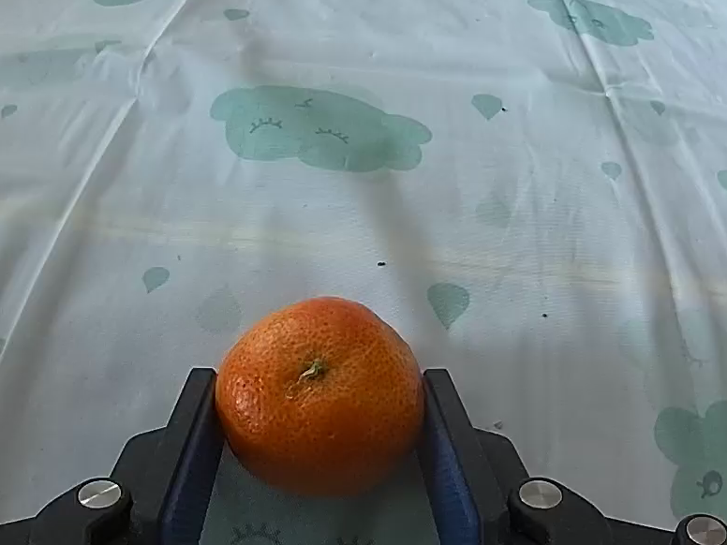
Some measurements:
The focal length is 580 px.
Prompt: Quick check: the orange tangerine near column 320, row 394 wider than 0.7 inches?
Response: yes

